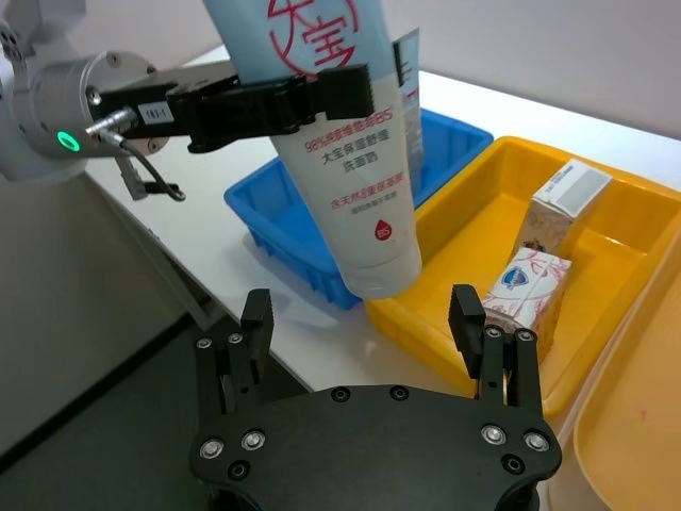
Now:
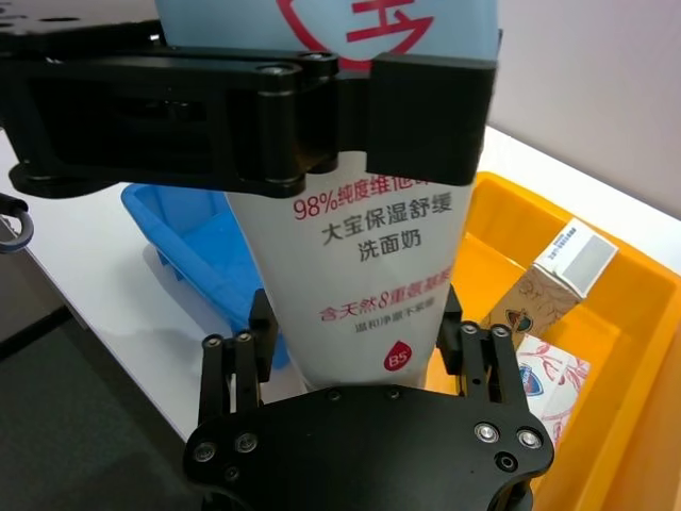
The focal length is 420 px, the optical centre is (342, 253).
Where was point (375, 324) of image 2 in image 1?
[362, 208]
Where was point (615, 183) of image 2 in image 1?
[651, 128]
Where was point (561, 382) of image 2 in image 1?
[544, 275]
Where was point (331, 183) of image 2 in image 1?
[321, 132]
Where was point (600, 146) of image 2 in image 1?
[628, 96]
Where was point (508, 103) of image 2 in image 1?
[536, 74]
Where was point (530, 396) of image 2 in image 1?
[518, 286]
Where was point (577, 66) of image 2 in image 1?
[590, 29]
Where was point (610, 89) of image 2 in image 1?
[625, 43]
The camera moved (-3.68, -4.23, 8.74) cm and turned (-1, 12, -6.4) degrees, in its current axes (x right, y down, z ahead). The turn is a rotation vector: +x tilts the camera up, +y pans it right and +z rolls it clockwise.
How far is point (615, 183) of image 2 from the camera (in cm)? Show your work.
Match in image 1: (651, 128)
Lens distortion: small
With the camera's turn undone = (651, 128) rotated by (1, -12, 6.4) degrees = (544, 162)
Disparity in x = 544 - 615 = -71 px
Pixels from centre = 544 - 342 = 202 px
Depth = (focal length × move right - pixels from centre × move ahead) / disparity = (420 × (-3.68) - 202 × 8.74) / (-71) = (-1545.6 - 1765.48) / (-71) = -3311.08 / (-71) = 46.6 cm
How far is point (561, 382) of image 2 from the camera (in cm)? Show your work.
Match in image 1: (544, 275)
Lens distortion: small
With the camera's turn undone = (544, 275) rotated by (1, -12, 6.4) degrees = (441, 282)
Disparity in x = 441 - 561 = -120 px
Pixels from centre = 441 - 342 = 99 px
Depth = (focal length × move right - pixels from centre × move ahead) / disparity = (420 × (-3.68) - 99 × 8.74) / (-120) = (-1545.6 - 865.26) / (-120) = -2410.86 / (-120) = 20.1 cm
